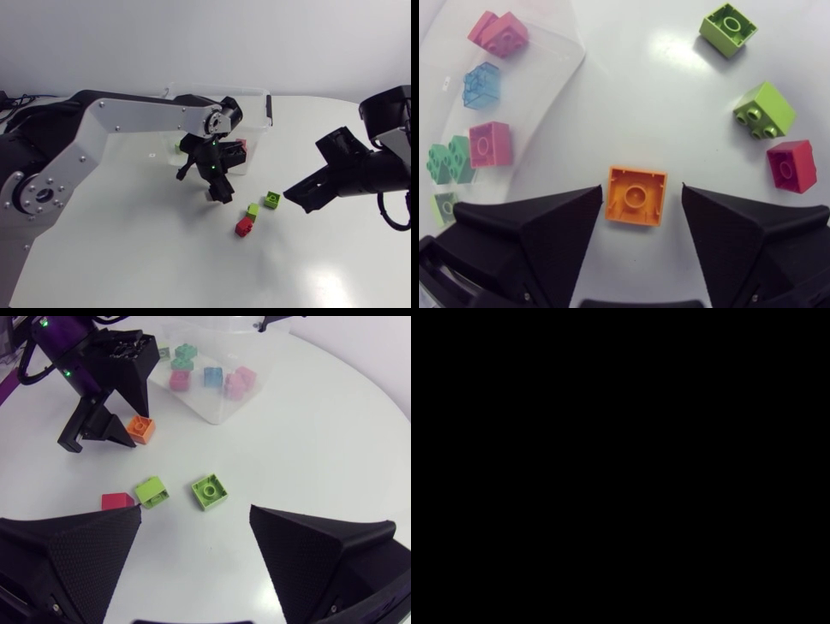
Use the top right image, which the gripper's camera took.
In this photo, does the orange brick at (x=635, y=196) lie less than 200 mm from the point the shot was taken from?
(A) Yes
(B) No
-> A
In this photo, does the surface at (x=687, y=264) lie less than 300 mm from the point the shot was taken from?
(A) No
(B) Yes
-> B
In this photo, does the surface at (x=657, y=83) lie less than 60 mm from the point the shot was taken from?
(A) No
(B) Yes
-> A
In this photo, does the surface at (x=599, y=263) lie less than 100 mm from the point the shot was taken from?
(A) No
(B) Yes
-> A
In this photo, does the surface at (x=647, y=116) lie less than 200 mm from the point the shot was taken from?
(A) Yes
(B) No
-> A
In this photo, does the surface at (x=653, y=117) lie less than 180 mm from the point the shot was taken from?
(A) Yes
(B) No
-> A
